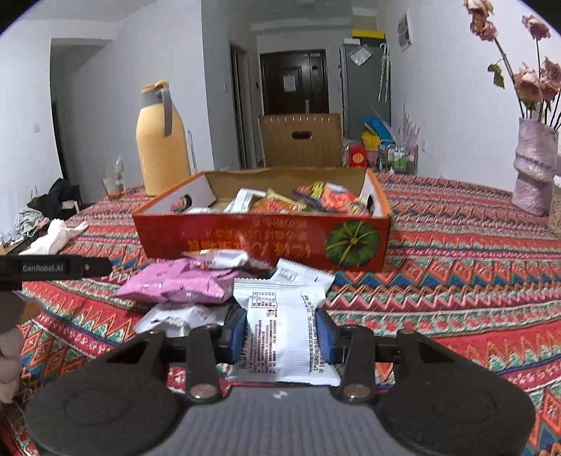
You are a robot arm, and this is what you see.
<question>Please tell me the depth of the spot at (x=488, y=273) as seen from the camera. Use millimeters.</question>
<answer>Roughly 257 mm from the viewpoint.</answer>
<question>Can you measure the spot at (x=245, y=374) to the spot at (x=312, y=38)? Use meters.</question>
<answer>Roughly 5.04 m.</answer>
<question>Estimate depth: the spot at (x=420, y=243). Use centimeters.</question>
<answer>Maybe 33 cm.</answer>
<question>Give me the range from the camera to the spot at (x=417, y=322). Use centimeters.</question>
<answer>It's roughly 21 cm from the lens.</answer>
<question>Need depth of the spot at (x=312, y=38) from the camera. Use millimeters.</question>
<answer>Somewhere near 3389 mm.</answer>
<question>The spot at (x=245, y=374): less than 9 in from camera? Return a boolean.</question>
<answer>True</answer>
